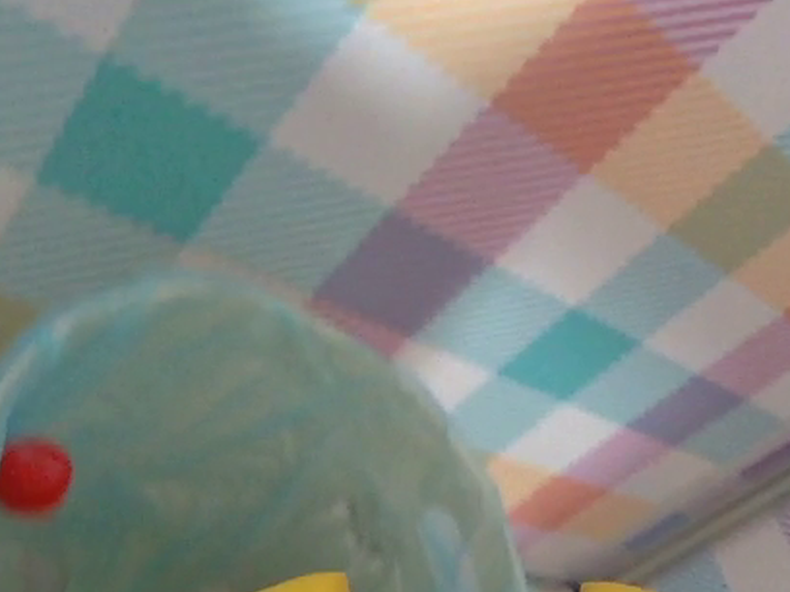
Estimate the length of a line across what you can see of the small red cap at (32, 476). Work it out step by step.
Physical size ~ 3.0 cm
Opposite edges: (32, 438), (32, 511)
Apparent size = 511 - 438 = 73 px
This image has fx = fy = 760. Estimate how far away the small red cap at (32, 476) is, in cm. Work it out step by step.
Distance from the camera = focal length * physical size / apparent size = 760 * 3.0 / 73 = 31.2 cm
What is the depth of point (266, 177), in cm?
42.9
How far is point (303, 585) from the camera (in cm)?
8.6
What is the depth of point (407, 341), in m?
0.559
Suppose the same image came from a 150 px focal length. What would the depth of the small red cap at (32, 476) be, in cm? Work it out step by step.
Distance from the camera = focal length * physical size / apparent size = 150 * 3.0 / 73 = 6.2 cm
